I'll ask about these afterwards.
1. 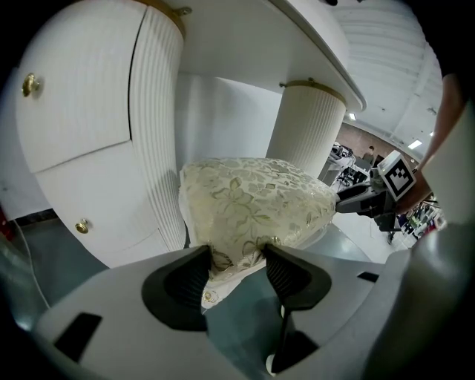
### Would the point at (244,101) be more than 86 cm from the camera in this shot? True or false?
false

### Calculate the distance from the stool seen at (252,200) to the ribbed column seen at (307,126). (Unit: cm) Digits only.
40.7

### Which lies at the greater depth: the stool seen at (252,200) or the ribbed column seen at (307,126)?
ribbed column

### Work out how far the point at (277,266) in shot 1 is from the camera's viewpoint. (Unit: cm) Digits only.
7.2

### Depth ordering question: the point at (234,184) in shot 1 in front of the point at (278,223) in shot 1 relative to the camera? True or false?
false

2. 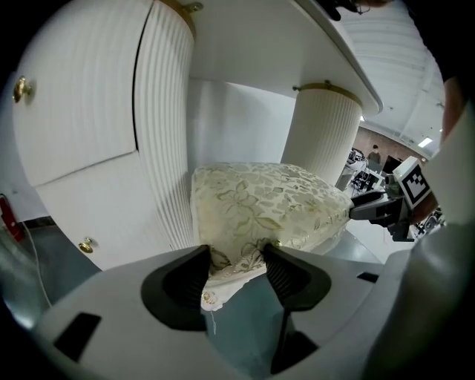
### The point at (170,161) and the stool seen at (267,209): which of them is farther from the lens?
point at (170,161)

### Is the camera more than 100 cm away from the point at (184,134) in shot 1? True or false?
false

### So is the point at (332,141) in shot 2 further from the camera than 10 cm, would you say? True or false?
true

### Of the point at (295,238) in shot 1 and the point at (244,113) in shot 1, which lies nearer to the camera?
point at (295,238) in shot 1

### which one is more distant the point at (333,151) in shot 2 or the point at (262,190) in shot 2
point at (333,151) in shot 2

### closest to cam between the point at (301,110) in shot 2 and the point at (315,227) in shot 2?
point at (315,227) in shot 2

